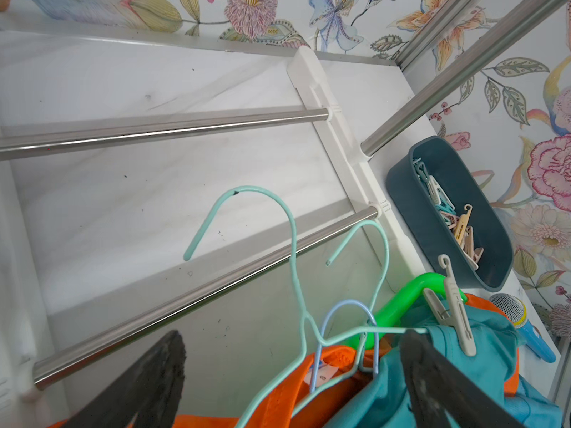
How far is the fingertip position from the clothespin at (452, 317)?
About 7.0 inches
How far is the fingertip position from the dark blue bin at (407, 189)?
About 13.7 inches
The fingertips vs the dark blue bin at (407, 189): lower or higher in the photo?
Lower
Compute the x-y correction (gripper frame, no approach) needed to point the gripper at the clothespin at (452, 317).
5.3 inches right, 3.2 inches down
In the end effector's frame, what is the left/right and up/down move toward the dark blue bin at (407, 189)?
7.2 inches right, 2.3 inches down
